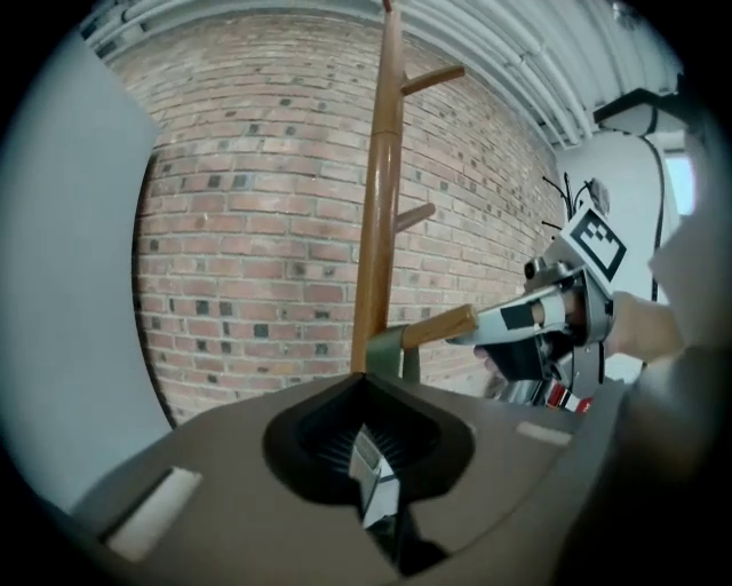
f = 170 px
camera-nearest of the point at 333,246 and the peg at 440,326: The peg at 440,326
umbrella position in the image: Not in view
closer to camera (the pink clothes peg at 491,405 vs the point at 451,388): Not in the image
